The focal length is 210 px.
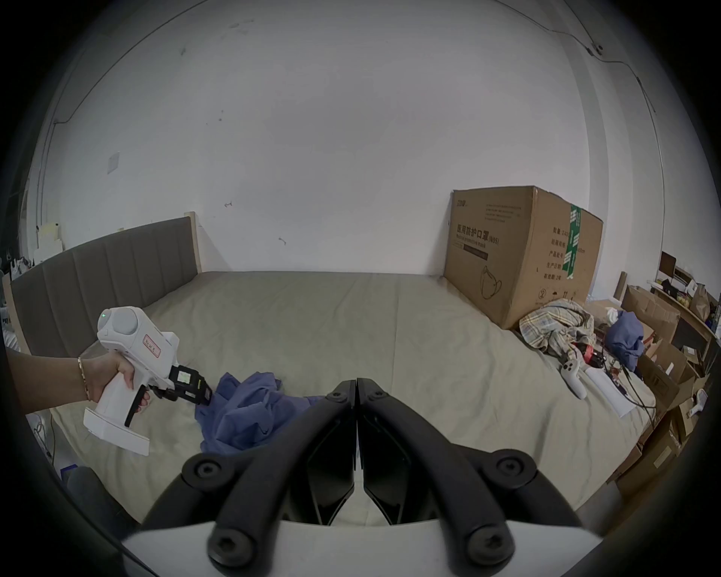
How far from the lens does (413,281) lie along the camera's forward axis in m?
1.053

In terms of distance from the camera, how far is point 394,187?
1.016m

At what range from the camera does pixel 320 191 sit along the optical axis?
1011 millimetres

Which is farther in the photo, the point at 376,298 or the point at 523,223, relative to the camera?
the point at 376,298

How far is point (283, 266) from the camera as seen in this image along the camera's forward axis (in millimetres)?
1148

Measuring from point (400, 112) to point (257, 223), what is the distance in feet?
3.222

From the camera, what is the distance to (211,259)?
1.107m

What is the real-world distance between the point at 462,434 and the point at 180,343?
72.6cm

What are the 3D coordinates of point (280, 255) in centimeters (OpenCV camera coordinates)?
(-44.7, -18.7, 112.6)

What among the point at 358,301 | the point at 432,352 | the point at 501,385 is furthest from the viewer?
the point at 358,301

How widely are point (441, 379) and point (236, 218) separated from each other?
1227 mm

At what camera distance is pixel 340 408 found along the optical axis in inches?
3.02

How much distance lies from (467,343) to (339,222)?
0.836 metres

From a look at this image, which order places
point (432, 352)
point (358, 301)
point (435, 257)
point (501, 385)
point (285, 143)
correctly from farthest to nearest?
point (435, 257)
point (285, 143)
point (358, 301)
point (432, 352)
point (501, 385)

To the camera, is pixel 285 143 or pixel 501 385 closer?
pixel 501 385

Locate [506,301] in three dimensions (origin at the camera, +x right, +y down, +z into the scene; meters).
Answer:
(0.505, 0.044, 0.633)

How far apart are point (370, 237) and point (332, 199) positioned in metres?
0.284

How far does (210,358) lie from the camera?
1.414 ft

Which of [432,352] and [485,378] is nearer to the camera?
[485,378]

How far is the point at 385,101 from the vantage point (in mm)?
828

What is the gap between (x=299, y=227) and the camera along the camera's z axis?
1076mm

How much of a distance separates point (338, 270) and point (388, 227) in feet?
1.162

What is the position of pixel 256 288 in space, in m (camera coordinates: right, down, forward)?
(-0.462, -0.002, 0.875)
